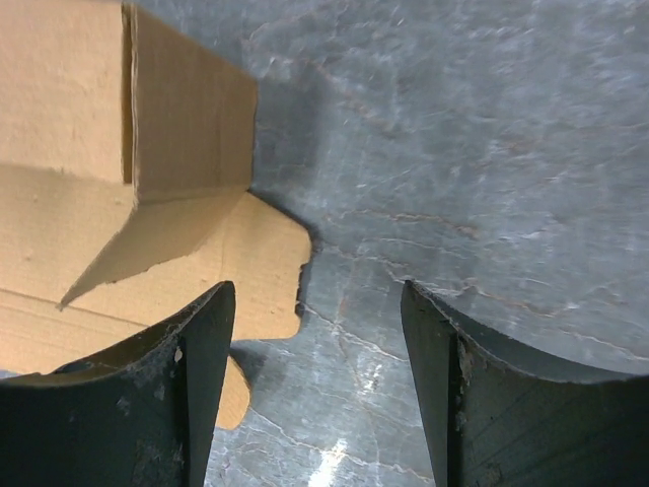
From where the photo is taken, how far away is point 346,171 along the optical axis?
18.9 cm

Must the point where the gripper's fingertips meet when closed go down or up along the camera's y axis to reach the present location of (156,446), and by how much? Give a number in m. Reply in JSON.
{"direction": "down", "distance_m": 0.022}

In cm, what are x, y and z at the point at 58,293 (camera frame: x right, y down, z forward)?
(-15.7, 2.9, 23.3)

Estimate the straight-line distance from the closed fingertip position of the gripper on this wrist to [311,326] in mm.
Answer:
64

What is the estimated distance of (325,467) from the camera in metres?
0.22

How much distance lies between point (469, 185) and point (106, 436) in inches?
6.52

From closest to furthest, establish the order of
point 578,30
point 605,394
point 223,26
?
point 605,394 < point 578,30 < point 223,26

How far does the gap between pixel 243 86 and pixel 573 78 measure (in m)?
0.14

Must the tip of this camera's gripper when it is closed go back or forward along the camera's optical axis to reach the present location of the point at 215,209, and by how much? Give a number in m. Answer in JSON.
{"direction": "forward", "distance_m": 0.030}

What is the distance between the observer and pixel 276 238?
0.660 feet

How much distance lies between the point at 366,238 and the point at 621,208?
111 millimetres

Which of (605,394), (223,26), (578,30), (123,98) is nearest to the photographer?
(605,394)

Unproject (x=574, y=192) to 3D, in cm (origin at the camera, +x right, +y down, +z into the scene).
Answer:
(11.0, -2.3, 17.2)

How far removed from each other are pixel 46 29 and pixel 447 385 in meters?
0.14

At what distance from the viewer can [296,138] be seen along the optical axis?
191 mm

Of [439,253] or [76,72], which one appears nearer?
[76,72]

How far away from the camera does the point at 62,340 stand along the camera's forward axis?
0.24m

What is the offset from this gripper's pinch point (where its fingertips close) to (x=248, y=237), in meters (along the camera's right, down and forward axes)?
(-0.036, -0.021, 0.054)

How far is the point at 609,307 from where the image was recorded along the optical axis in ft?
0.58

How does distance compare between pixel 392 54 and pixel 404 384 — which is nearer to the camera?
pixel 392 54

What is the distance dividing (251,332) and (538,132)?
0.552 ft

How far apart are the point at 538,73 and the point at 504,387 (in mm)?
151

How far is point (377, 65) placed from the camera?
178mm

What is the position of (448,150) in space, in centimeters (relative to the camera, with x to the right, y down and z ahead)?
(5.7, -4.2, 17.9)

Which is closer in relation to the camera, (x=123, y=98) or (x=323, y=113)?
(x=123, y=98)

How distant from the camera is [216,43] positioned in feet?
0.62

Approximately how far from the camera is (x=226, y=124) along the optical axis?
16.4 cm
